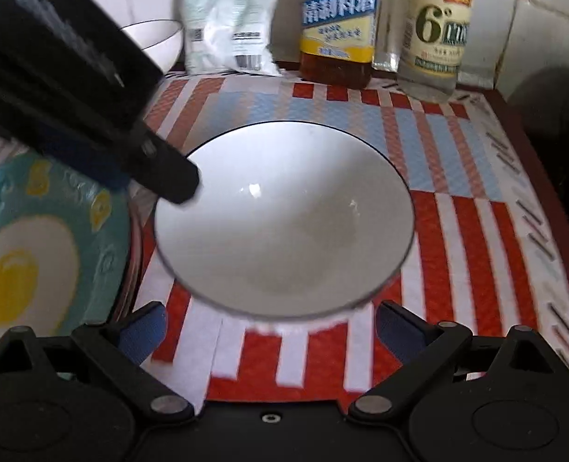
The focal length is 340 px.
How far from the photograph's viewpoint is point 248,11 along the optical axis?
296 millimetres

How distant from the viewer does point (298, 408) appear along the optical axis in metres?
0.059

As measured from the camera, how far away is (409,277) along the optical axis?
19.7cm

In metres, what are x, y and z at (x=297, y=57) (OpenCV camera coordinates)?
(0.016, -0.193, 0.355)

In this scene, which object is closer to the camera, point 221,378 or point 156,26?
point 221,378

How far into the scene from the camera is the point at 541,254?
205 millimetres

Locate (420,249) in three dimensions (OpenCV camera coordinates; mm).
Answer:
(86, 11, 208)

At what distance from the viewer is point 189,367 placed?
16.2 cm

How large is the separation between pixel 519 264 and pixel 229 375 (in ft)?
0.652

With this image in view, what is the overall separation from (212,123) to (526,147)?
30.5cm

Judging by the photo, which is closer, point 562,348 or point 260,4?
point 562,348

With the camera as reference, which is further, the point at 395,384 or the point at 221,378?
the point at 221,378

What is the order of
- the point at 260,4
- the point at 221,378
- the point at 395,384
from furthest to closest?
the point at 260,4
the point at 221,378
the point at 395,384

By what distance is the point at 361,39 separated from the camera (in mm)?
282

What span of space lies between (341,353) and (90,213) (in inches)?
6.46

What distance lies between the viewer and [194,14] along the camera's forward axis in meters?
0.296

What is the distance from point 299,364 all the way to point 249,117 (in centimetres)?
21.0

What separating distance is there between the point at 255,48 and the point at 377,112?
13.6 cm

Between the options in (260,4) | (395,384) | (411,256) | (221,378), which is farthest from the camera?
(260,4)

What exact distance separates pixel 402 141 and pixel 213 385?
0.762ft

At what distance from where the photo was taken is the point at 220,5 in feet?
0.957

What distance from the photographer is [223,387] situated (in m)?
0.157

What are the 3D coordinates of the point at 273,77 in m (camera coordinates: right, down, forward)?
(-0.011, -0.157, 0.334)
